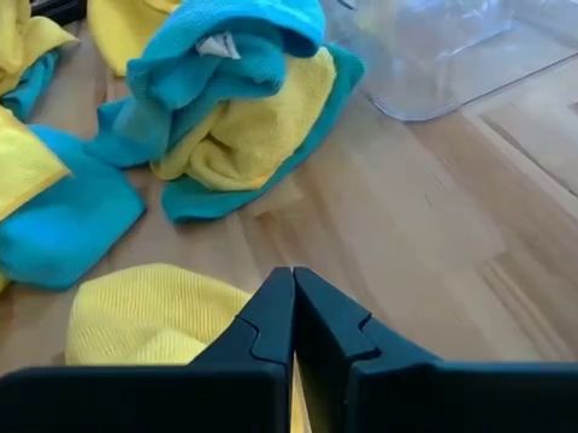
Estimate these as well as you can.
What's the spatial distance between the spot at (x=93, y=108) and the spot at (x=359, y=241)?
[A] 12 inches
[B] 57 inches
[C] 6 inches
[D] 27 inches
[A] 12 inches
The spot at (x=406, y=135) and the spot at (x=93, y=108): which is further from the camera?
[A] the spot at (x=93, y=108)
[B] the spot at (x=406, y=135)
[A] the spot at (x=93, y=108)
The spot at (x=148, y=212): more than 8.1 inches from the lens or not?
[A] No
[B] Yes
[B] Yes
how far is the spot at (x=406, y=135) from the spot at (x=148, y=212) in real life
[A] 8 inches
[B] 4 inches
[A] 8 inches
